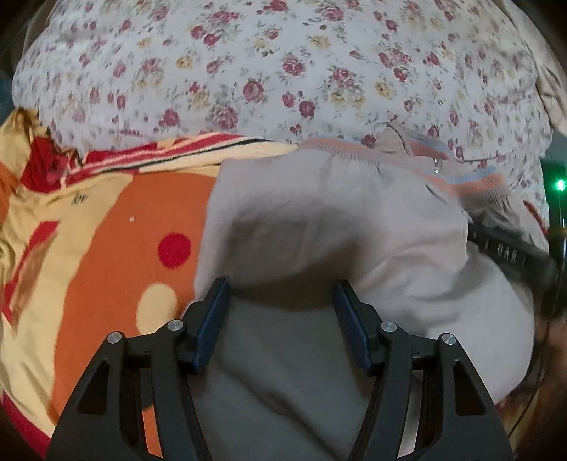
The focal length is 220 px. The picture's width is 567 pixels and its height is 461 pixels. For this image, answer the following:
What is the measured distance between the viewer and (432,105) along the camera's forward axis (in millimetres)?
223

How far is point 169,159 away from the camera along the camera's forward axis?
23.1cm

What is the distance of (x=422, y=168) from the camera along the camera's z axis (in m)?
0.214

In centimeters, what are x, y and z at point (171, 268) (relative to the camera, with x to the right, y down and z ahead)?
(-7.9, 2.6, 14.3)

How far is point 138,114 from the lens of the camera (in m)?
0.219

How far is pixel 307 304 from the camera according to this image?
0.121m

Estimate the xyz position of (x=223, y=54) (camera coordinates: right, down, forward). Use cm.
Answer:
(-7.2, -22.1, 19.9)

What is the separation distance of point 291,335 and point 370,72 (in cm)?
30.2

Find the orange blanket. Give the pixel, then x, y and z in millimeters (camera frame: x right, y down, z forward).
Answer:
(117, 220), at (-156, -12, 167)

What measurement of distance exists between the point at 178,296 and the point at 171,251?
3.9cm

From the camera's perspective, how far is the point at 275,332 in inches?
4.32

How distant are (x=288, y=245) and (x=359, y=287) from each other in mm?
49

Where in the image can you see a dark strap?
[510, 248]

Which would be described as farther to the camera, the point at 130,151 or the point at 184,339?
the point at 130,151

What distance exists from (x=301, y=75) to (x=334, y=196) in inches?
7.22

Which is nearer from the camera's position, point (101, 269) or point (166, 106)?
point (101, 269)

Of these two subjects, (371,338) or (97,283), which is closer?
(371,338)

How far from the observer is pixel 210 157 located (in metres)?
0.236

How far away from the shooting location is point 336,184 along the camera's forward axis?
14.0cm
